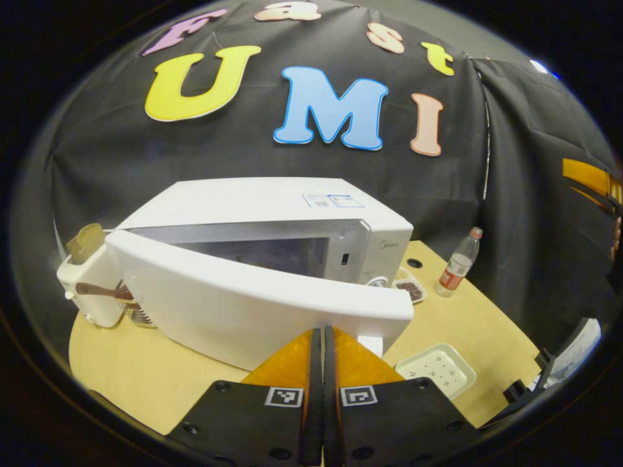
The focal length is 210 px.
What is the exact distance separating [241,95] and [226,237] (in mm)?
490

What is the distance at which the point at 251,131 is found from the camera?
0.49m

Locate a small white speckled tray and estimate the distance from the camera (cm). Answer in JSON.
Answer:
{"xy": [435, 370], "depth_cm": 25.9}

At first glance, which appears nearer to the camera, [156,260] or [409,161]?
[156,260]

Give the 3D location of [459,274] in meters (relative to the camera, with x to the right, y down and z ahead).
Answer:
(0.373, 0.117, 0.419)

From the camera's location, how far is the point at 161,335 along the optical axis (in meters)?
0.30

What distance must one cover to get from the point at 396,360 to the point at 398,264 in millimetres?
216

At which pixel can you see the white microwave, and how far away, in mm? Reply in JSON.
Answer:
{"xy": [269, 201], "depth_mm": 299}

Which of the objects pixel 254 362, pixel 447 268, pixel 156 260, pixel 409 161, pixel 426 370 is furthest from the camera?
pixel 409 161

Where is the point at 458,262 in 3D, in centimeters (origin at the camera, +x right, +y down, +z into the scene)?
(36.1, 7.9, 41.3)

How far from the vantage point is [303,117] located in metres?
0.50

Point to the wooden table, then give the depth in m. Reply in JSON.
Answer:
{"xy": [483, 324], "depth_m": 0.342}

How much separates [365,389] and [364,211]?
264 mm

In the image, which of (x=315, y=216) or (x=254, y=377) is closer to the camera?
(x=254, y=377)

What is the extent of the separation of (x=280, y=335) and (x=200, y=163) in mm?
546

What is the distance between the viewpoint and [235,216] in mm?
235

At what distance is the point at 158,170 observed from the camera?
44.1 cm

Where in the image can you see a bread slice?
(87, 245)

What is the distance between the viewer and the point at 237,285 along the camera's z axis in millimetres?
130

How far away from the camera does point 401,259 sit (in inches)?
11.72

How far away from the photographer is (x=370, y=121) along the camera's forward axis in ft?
1.80
